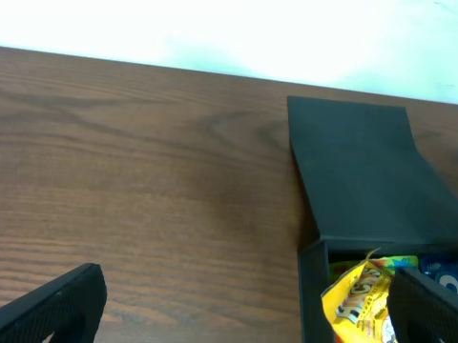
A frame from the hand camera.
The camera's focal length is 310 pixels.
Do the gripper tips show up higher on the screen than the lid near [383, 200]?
Nope
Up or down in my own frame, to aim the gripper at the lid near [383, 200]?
Down
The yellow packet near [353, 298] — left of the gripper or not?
Nope
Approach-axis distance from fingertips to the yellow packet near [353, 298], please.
5.3 inches
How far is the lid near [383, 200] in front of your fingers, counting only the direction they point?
9.6 inches
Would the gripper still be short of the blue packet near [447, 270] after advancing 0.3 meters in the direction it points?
Nope
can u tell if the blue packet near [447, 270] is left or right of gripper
Right
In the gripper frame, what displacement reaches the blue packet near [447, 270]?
Right 9.1 inches, down 7.2 inches, forward 7.7 inches
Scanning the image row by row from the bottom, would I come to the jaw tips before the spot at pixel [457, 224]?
Yep
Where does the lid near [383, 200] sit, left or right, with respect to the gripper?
Right
